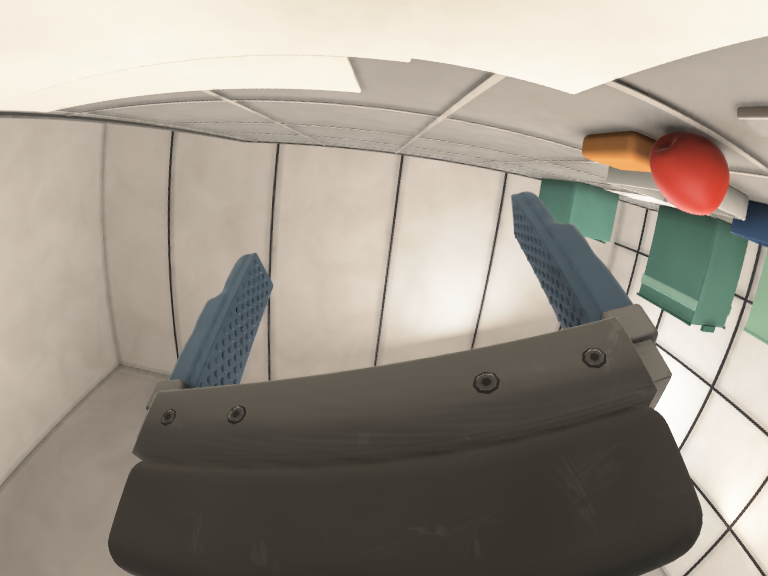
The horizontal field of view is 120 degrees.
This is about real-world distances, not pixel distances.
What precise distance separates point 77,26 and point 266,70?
0.490 feet

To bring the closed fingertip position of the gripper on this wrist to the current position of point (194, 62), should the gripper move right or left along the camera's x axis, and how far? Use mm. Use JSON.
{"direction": "left", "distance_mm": 133}

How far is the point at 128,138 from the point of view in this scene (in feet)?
6.83

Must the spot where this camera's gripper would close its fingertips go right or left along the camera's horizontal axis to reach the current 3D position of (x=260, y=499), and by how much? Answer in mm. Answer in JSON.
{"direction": "left", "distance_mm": 20}

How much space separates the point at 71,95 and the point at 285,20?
296 mm

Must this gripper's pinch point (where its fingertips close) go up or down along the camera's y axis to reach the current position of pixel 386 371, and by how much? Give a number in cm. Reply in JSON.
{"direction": "down", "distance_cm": 3.6}

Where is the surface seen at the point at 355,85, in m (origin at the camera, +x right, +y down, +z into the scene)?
(-0.024, -0.168, 0.272)

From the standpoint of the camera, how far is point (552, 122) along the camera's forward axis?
0.977 feet

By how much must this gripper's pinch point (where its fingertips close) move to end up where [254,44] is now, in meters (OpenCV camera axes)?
(-0.075, -0.122, 0.019)

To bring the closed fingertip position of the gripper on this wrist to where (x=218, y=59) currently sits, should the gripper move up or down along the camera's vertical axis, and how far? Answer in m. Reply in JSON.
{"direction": "up", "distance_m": 0.136}

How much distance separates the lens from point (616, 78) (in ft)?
0.45

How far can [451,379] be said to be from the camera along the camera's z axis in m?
0.06

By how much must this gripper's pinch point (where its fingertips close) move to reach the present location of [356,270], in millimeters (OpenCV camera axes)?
(-184, -98, 2302)

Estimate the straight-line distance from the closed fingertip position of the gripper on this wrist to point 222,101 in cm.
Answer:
35.1

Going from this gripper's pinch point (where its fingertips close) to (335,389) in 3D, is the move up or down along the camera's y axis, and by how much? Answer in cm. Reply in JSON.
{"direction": "down", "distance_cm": 3.9}

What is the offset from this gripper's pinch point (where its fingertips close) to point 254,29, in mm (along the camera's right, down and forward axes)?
(-66, -113, -6)

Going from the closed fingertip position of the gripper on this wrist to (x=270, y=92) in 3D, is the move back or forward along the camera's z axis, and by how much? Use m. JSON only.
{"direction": "forward", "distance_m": 0.181}

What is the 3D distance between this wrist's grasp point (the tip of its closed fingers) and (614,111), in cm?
20.2

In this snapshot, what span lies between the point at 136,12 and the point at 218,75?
0.479 ft

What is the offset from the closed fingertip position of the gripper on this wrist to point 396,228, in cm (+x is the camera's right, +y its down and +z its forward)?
(8.2, -36.9, 222.0)
